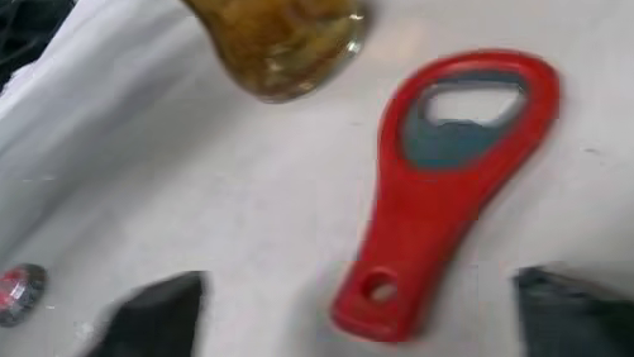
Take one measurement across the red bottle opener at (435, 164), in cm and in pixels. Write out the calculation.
Real size ≈ 8.5 cm
Edge pixels: (333, 318), (511, 52)
Size in the image = √((511 − 333)² + (318 − 52)²) = 320 px
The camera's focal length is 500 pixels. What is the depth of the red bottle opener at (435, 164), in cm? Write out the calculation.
Depth = focal length × real size / size in the image = 500 × 8.5 / 320 = 13.3 cm
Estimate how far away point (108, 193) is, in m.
0.223
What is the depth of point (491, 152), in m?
0.121
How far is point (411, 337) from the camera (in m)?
0.112
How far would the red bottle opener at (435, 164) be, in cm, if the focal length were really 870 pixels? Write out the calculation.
Depth = focal length × real size / size in the image = 870 × 8.5 / 320 = 23.1 cm
